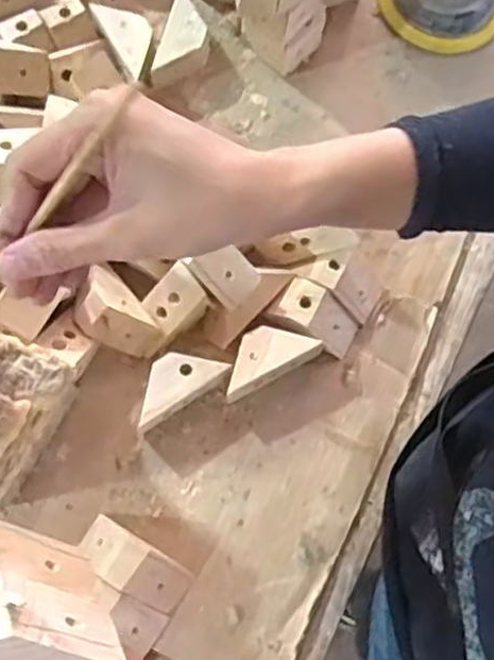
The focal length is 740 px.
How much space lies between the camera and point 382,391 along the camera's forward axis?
1.939ft

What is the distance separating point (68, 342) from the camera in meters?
0.567

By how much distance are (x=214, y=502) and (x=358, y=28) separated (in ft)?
1.484

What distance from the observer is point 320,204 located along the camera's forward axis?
1.100ft

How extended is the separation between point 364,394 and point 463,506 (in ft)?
0.767

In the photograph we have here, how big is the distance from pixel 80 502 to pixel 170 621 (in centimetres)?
11.2

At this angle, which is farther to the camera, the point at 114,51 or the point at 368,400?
the point at 114,51

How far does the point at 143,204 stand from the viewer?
12.69 inches

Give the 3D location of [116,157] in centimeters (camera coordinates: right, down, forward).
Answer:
(-5.6, -7.3, 32.1)

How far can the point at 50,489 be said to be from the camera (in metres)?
0.565

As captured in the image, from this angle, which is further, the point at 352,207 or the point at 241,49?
the point at 241,49

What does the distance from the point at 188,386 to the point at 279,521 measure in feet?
0.411

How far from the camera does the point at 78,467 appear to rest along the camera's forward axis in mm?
572

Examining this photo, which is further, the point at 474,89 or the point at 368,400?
the point at 474,89

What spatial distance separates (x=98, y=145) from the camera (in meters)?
0.318

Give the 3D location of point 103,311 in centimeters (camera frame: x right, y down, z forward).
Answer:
(-10.8, -1.3, 56.6)

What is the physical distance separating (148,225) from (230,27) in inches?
16.76

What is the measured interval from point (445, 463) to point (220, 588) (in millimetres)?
208

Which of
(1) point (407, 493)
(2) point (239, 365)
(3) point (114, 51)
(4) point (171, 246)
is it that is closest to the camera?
(4) point (171, 246)

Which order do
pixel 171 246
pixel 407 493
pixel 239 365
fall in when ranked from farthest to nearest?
pixel 239 365 > pixel 407 493 > pixel 171 246

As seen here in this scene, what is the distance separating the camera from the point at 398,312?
0.610m

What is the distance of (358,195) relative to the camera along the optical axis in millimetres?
340

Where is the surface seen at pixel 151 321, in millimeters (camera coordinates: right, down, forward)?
(-73, -6, 575)
